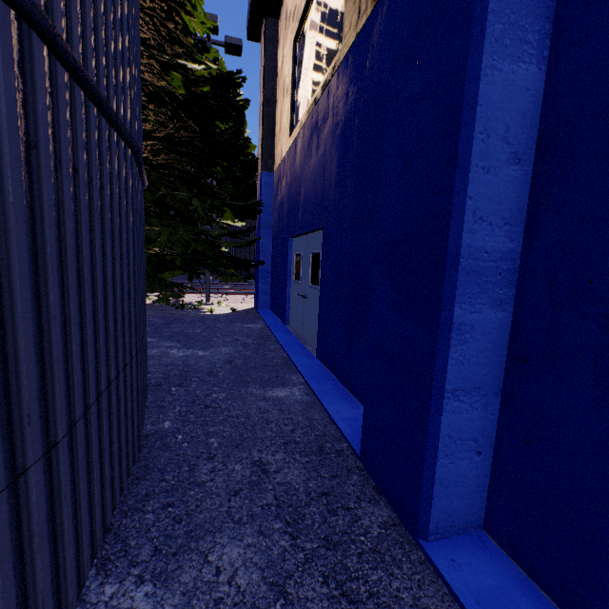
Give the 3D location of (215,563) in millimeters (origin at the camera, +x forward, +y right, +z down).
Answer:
(1882, -550, 1603)

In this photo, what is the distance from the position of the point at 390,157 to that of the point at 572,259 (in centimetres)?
146

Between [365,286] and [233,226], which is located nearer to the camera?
[365,286]

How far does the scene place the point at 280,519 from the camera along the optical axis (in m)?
2.23

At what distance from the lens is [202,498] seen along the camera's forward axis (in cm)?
239

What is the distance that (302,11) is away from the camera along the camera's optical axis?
7324 mm

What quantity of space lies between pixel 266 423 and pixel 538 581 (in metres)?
2.53

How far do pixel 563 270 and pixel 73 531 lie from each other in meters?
2.96

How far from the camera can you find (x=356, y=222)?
13.9 feet

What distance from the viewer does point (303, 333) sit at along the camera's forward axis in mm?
7363

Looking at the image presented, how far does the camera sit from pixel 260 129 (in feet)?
36.5

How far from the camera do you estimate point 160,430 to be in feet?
10.8

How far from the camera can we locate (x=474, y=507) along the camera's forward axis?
6.93 feet

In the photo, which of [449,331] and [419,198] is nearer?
[449,331]

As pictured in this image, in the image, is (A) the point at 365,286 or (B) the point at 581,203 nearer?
(B) the point at 581,203

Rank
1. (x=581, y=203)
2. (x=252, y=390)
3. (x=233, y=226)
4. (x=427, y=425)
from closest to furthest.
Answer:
(x=581, y=203) < (x=427, y=425) < (x=252, y=390) < (x=233, y=226)

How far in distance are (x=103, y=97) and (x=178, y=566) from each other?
2.86 metres

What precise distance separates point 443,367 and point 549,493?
0.87 meters

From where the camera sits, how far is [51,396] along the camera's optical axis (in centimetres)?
138

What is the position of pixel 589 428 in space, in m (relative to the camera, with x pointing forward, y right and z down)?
(1.54, 1.44, 0.63)

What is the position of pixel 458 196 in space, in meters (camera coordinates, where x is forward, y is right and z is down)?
(1.77, 0.89, -0.63)

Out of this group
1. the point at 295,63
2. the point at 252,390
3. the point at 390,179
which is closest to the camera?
the point at 390,179

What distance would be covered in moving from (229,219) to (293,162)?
373 centimetres
